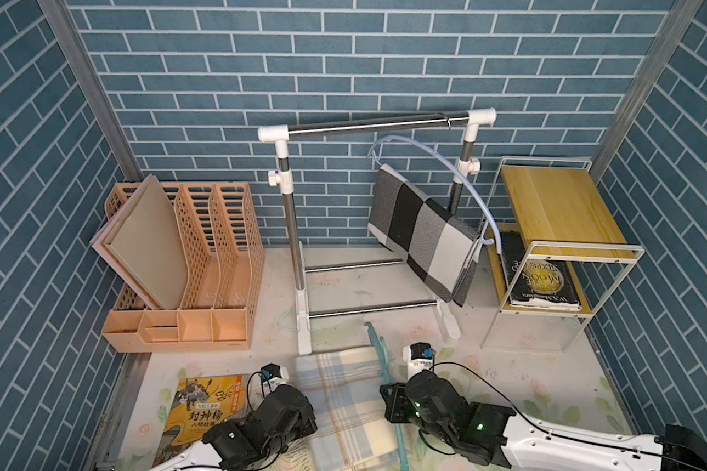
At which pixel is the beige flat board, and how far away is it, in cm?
(151, 250), 101.8 cm
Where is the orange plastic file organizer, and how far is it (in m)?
(222, 273), 1.056 m
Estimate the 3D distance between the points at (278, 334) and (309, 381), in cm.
20.5
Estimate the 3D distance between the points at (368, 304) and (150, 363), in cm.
57.1
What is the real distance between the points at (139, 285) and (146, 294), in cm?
3.3
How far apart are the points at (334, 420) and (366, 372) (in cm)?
13.6
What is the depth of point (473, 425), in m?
0.613
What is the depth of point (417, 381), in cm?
64.2
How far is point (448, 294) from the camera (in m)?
0.956
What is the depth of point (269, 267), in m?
1.185
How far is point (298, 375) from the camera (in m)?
0.888
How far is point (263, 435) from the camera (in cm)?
62.6
